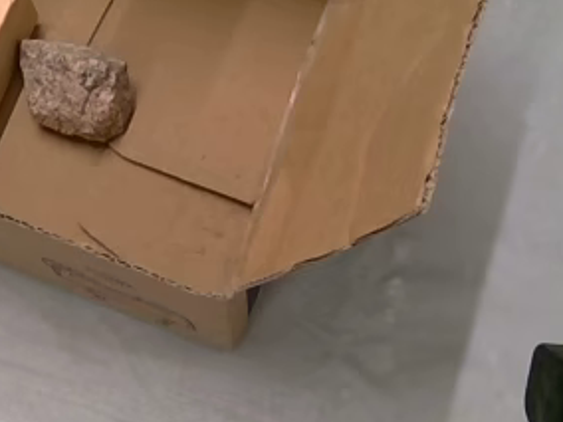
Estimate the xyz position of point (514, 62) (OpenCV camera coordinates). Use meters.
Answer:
(0.121, -0.078, 0.426)

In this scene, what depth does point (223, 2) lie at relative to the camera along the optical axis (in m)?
0.42

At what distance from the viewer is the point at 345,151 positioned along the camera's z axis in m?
0.24

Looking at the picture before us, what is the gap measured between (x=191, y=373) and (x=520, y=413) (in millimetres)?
149

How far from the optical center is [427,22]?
243mm

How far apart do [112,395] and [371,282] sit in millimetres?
134

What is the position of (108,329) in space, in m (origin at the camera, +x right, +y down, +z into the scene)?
(-0.083, 0.057, 0.359)

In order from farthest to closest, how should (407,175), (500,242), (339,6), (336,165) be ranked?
(500,242) → (339,6) → (336,165) → (407,175)

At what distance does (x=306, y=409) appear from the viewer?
35.1cm

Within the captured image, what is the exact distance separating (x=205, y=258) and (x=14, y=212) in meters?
0.10

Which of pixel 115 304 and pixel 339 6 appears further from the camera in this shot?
pixel 115 304

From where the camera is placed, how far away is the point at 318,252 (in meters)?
0.23

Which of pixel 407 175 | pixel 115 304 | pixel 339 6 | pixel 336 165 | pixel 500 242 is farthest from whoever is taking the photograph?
pixel 500 242

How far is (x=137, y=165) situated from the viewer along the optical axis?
1.271 feet

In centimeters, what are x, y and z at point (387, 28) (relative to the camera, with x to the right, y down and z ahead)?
(3.4, -6.0, 25.9)

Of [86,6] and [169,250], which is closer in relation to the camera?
[169,250]

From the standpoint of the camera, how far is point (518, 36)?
432 millimetres

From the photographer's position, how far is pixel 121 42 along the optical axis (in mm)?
412

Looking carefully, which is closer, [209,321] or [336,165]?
[336,165]

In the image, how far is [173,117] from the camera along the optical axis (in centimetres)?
39.6

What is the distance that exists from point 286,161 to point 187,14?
0.18 m

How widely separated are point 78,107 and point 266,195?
0.15 m

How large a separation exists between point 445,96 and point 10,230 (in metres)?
0.17
